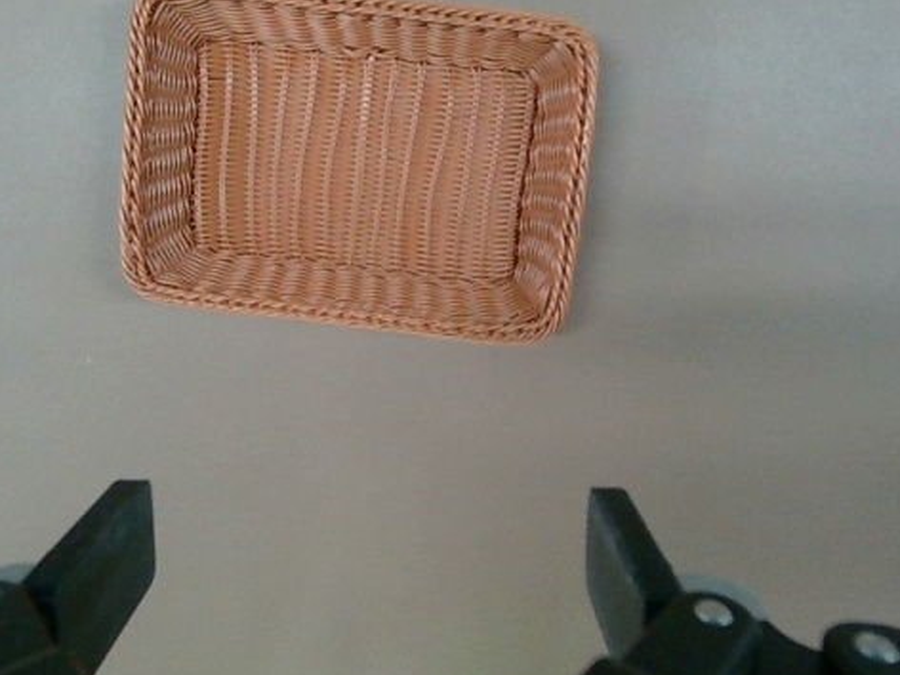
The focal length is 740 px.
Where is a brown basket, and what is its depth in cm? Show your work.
Position in the image: (355, 159)
Edge pixels: (126, 131), (584, 187)
Size in pixels = sqrt((584 - 126)**2 + (187 - 131)**2) = 461 px
Physical size ~ 34.3 cm
Depth = focal length * physical size / size in pixels = 740 * 34.3 / 461 = 55.1 cm
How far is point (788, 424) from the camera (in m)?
0.64
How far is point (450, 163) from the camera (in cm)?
60.4
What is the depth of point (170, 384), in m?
0.64
